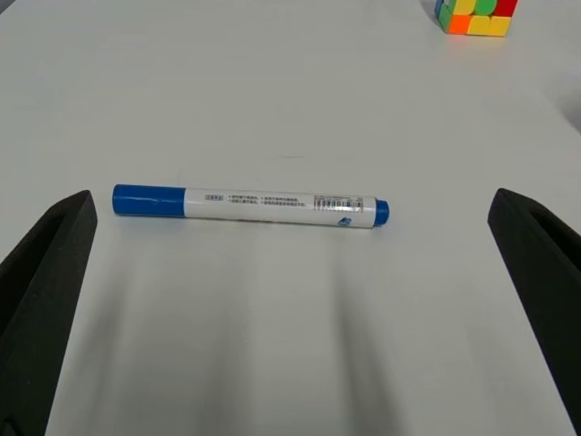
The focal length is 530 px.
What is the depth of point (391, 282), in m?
0.249
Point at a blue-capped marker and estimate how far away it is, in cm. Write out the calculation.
Position in the image: (152, 201)
Opposite edges: (112, 198), (389, 213)
Apparent size = sqrt((389 - 112)^2 + (213 - 198)^2) = 277 px
Physical size: about 14.4 cm
Depth = focal length * physical size / apparent size = 530 * 14.4 / 277 = 27.6 cm
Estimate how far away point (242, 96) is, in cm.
38.4
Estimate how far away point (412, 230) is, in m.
0.277
